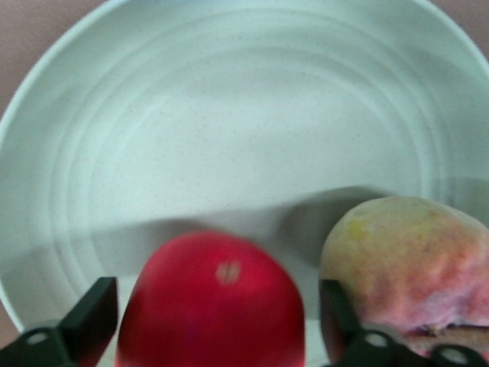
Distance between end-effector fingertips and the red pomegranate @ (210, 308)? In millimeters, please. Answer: The gap is 37 mm.
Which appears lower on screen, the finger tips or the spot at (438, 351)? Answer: The spot at (438, 351) is lower in the picture.
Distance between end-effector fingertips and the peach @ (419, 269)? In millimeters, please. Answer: The gap is 81 mm.
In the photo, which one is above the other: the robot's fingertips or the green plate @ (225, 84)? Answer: In the photo, the green plate @ (225, 84) is above the robot's fingertips.
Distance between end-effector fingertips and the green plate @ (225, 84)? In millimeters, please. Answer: The gap is 89 mm.
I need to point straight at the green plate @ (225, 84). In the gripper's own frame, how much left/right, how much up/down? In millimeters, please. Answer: Go 2 mm to the right and 89 mm up.
